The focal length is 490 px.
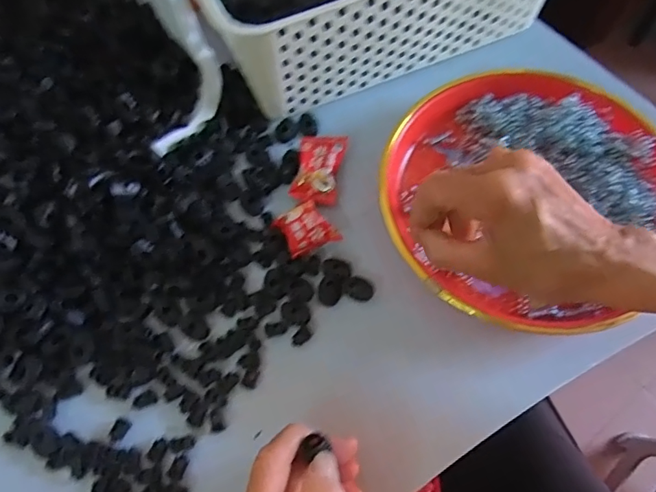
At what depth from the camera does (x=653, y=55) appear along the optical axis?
1397 millimetres

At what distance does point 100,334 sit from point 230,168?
0.539 ft

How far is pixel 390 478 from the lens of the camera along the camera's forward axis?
0.303m

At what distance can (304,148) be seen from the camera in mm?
401

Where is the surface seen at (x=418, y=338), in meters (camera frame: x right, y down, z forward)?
(0.065, 0.066, 0.350)

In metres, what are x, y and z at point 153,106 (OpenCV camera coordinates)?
(-0.136, -0.109, 0.380)

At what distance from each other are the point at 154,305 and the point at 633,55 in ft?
5.149

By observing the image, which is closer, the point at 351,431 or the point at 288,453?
the point at 288,453

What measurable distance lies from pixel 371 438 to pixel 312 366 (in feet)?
0.198

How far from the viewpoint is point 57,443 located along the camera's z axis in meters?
0.309

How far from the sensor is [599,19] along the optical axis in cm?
137.1

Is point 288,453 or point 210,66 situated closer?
point 288,453

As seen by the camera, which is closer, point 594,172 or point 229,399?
point 229,399

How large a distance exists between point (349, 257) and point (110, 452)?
0.206 meters

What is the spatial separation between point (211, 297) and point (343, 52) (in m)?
0.211

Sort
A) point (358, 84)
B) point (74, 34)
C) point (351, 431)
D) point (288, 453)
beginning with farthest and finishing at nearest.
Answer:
point (358, 84), point (74, 34), point (351, 431), point (288, 453)

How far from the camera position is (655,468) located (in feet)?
2.707

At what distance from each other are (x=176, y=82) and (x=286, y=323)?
0.207 m

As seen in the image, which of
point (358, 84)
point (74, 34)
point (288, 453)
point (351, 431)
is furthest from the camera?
point (358, 84)

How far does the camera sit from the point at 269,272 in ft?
1.187

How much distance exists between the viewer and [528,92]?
418 mm

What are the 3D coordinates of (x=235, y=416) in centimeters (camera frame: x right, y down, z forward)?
(-6.1, 11.3, 32.1)

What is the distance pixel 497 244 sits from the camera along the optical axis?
0.888 ft
